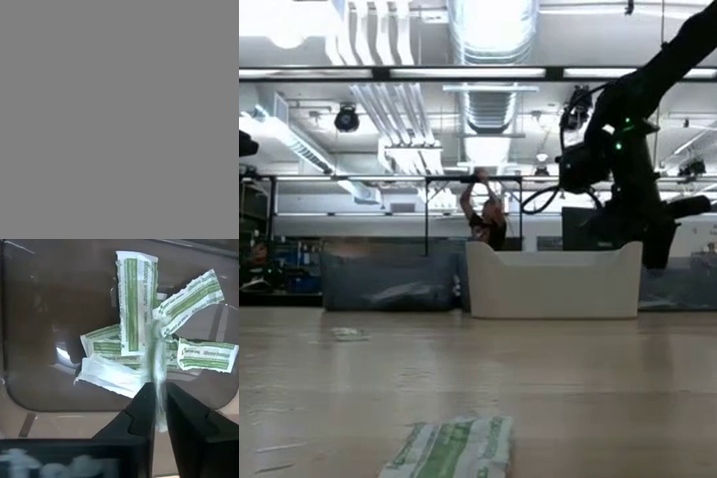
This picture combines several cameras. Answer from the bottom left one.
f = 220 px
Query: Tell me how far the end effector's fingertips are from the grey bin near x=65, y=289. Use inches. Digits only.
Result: 3.4
